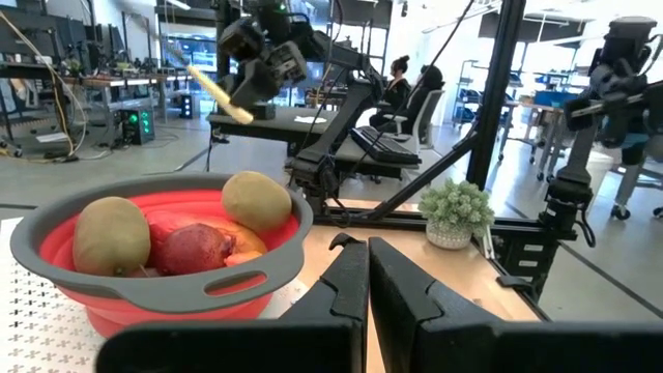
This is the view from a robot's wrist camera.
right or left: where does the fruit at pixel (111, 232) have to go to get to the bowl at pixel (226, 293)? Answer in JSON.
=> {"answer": "right"}
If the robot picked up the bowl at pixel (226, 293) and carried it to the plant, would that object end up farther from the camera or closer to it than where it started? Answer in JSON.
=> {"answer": "farther"}
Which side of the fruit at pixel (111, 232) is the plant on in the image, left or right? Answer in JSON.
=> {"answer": "right"}
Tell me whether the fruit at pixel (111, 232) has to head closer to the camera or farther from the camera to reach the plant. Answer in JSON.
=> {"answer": "farther"}
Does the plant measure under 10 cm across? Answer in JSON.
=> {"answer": false}
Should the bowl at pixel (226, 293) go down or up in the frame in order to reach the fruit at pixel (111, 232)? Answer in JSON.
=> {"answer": "up"}
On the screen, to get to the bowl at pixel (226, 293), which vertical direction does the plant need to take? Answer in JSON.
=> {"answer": "down"}
